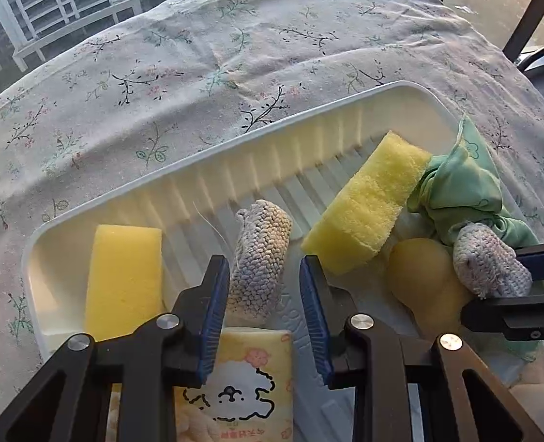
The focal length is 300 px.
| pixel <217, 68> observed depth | 20.6 cm |
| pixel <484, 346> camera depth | 13.9 cm |
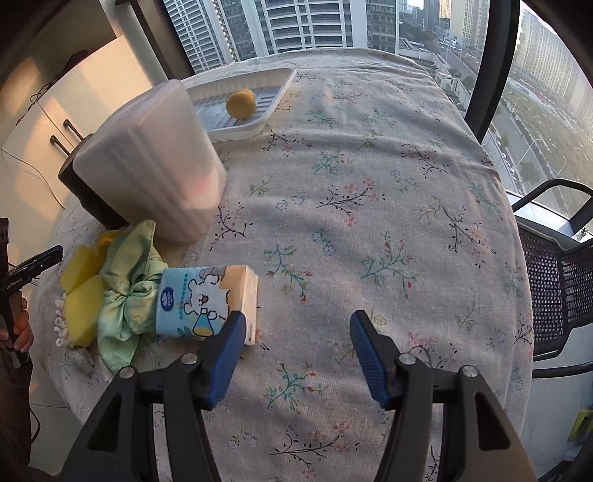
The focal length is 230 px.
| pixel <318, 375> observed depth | 13.6 cm |
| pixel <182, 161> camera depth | 14.7 cm |
